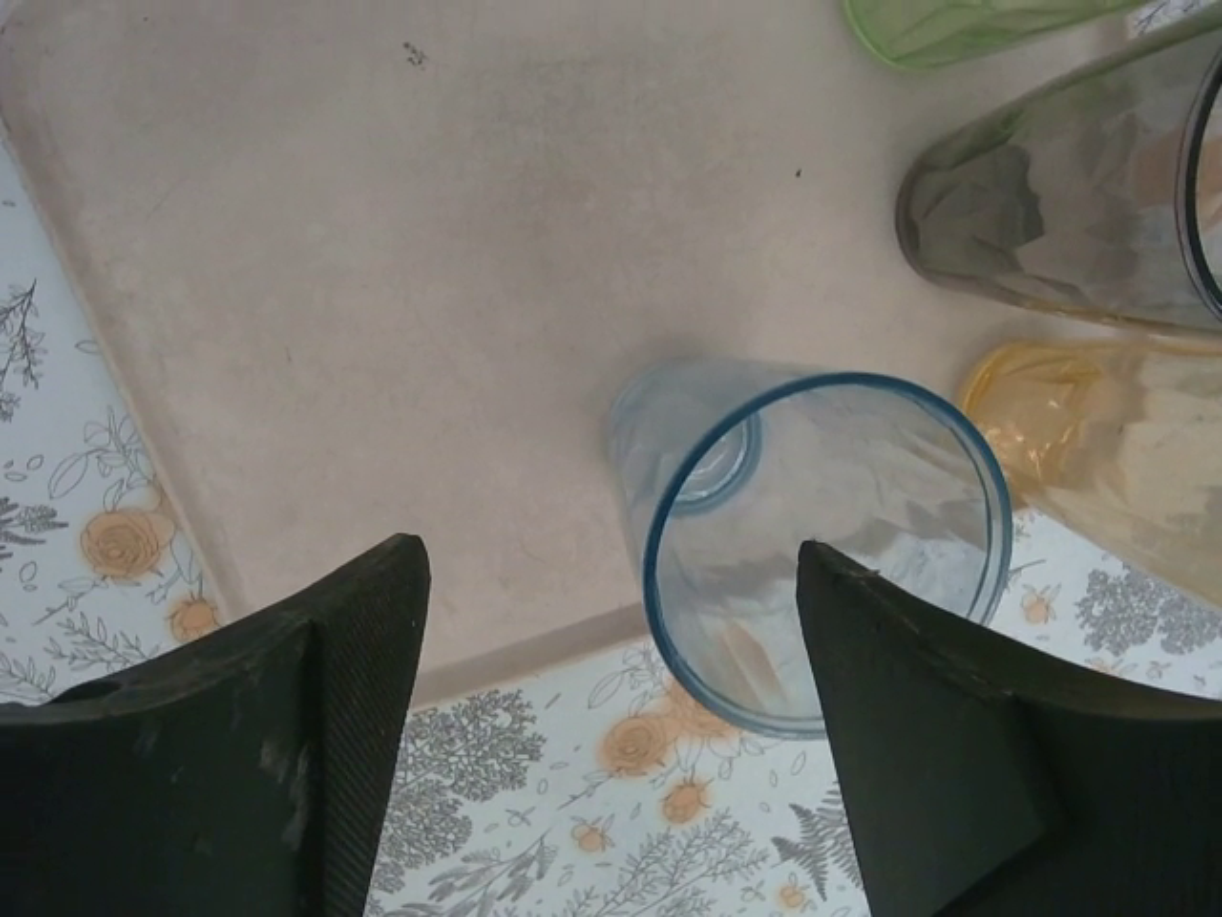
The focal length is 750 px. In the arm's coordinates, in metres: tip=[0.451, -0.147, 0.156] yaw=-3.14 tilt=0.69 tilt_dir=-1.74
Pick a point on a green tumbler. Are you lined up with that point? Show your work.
Green tumbler: pixel (909, 33)
Where the gripper would land if lowered straight down: (562, 438)
Error right in the picture: about 0.117 m
Error up in the picture: about 0.140 m
Picture right, in the arm's axes = (cos(yaw), sin(yaw)) = (cos(-3.14), sin(-3.14)) = (-1.000, -0.002)
Picture up, in the arm's axes = (-sin(yaw), cos(yaw)) = (0.002, -1.000)
Move = error right * picture right + error up * picture up = 0.117 * (-1.000, -0.002) + 0.140 * (0.002, -1.000) = (-0.117, -0.140) m
Target = tip + move = (0.451, -0.147) + (-0.117, -0.140) = (0.334, -0.287) m
Length of the move = sqrt((-0.117)^2 + (-0.140)^2) = 0.182 m
Lined up (within 0.02 m)? 0.182 >= 0.02, so no
